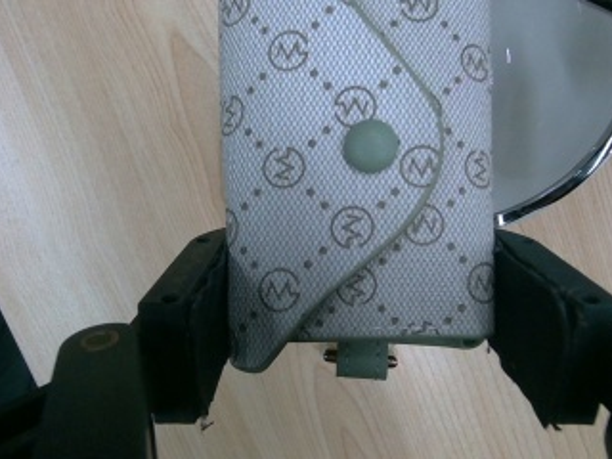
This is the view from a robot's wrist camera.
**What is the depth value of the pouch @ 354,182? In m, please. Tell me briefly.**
Roughly 0.081 meters.

